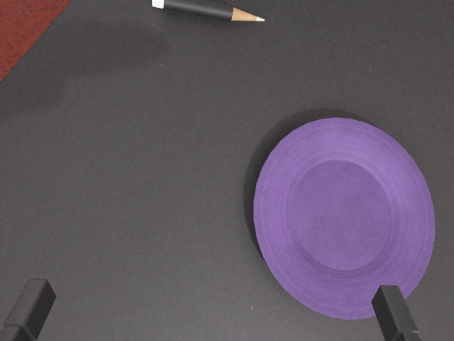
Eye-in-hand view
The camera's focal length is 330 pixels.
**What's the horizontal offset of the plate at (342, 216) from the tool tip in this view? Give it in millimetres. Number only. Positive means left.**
-109

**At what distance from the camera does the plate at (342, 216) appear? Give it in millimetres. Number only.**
298

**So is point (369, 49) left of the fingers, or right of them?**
right

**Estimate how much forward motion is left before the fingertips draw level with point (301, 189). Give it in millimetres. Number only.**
162

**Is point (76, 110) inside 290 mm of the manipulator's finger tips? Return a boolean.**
true

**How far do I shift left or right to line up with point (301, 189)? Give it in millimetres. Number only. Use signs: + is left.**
-70

